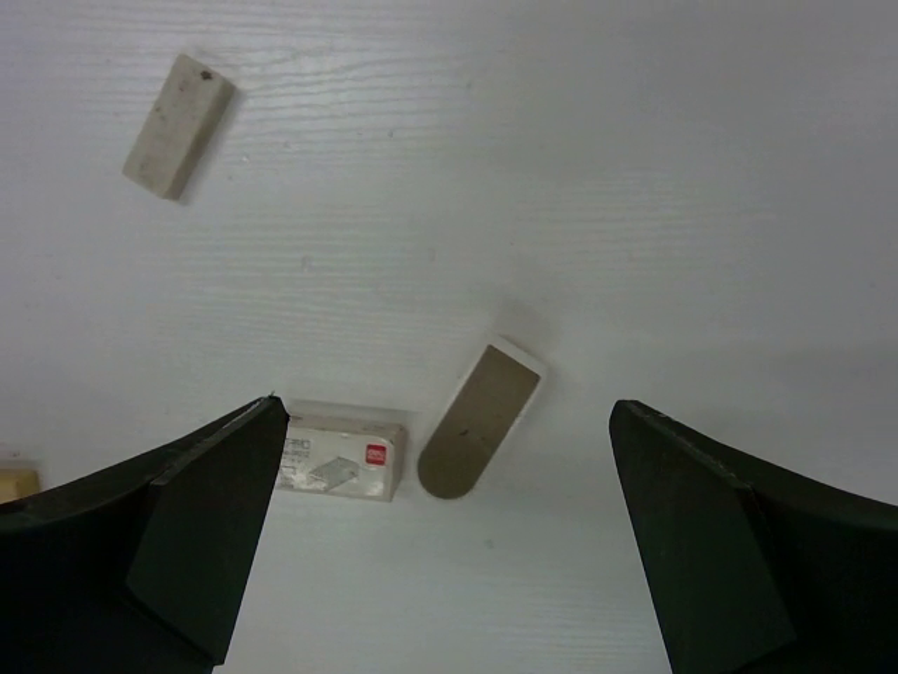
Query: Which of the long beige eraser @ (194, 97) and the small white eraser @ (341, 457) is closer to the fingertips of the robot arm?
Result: When the long beige eraser @ (194, 97) and the small white eraser @ (341, 457) are compared by distance to the fingertips, the closer is the small white eraser.
